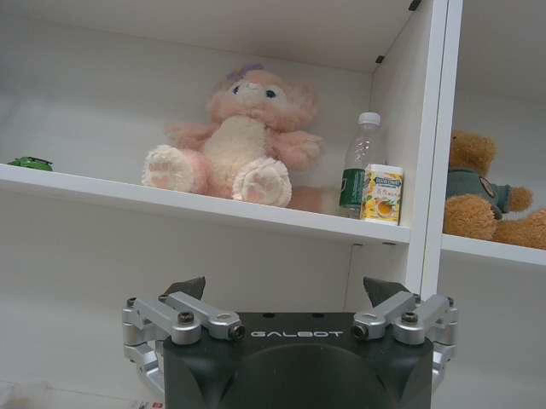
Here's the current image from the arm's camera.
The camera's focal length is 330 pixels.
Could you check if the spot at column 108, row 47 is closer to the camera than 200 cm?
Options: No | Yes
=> Yes
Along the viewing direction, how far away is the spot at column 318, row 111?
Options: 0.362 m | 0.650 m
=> 0.650 m
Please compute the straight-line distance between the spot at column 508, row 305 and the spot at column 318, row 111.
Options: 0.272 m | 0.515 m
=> 0.515 m
